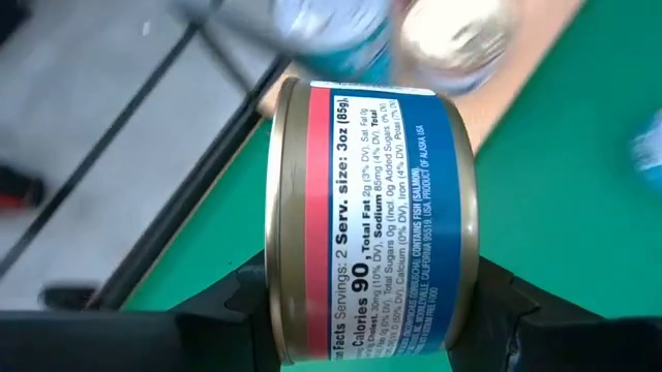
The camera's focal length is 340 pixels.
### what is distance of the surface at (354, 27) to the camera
Along the camera's viewing axis, the surface at (354, 27) is 8.5 inches out.

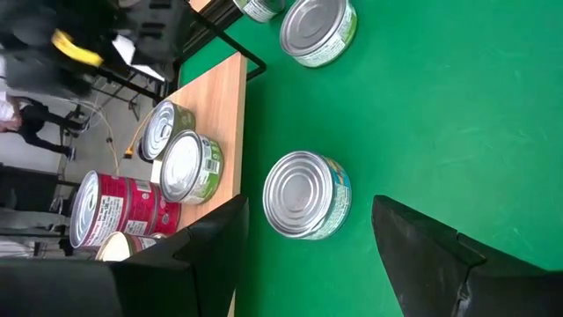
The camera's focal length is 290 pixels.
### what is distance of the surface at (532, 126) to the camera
Along the camera's viewing axis, the surface at (532, 126) is 7.5 inches out.

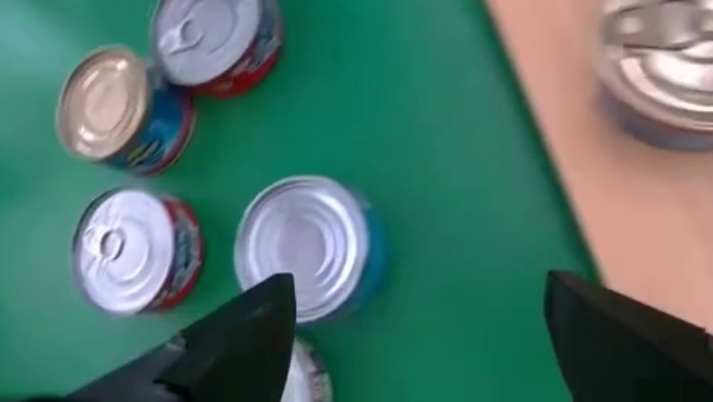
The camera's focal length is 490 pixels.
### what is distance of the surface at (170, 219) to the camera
Along the camera's viewing axis, the surface at (170, 219) is 12.4 inches out.

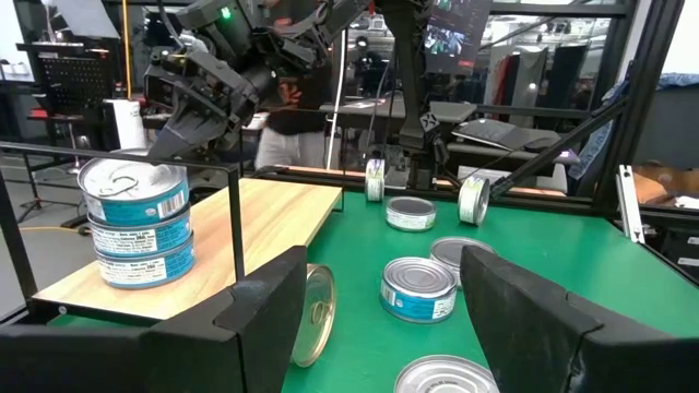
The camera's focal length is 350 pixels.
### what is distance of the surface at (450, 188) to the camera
Along the camera's viewing axis, the surface at (450, 188) is 30.4 inches out.

